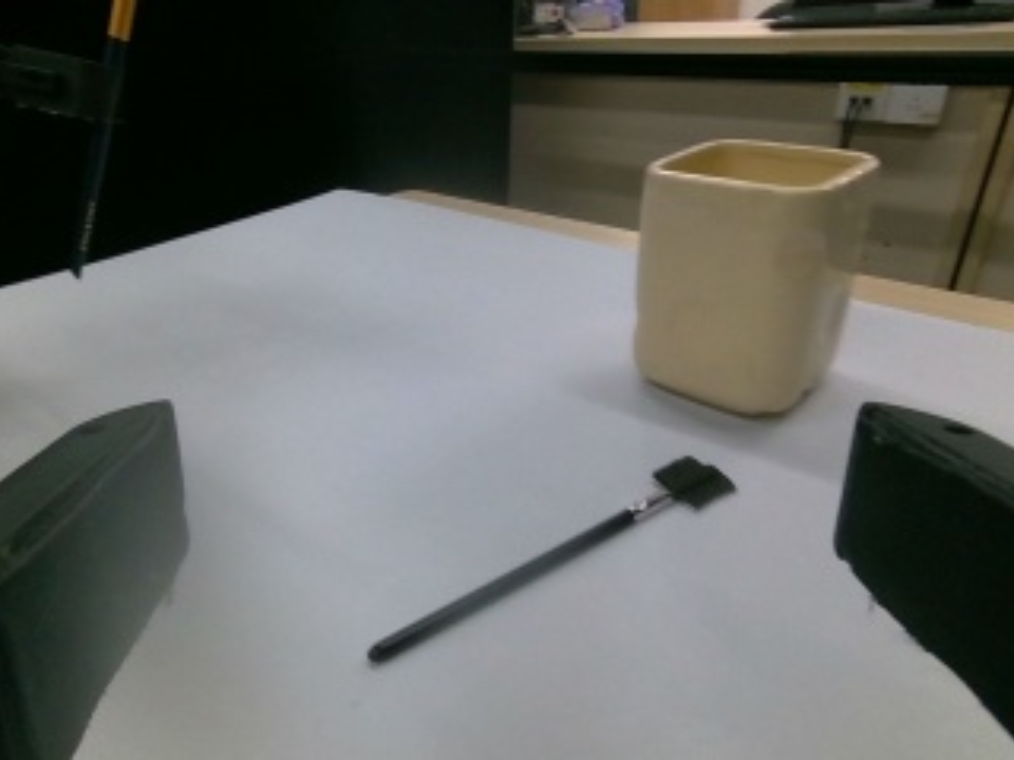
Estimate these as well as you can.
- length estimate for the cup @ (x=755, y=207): 5.3 inches
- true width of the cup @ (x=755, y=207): 3.7 inches
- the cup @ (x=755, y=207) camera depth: 10.9 inches
